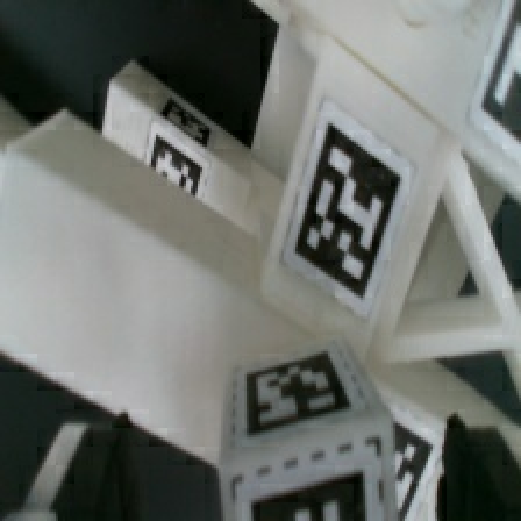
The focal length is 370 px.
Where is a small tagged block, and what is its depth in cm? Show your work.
Location: (308, 436)
Opposite edges: (226, 430), (391, 430)
Size in pixels = 391 − 226 = 165 px
True size ≈ 3.0 cm
Depth = focal length × true size / size in pixels = 370 × 3.0 / 165 = 6.7 cm
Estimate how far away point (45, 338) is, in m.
0.090
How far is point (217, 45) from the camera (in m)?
0.173
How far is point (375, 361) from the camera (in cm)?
10.6
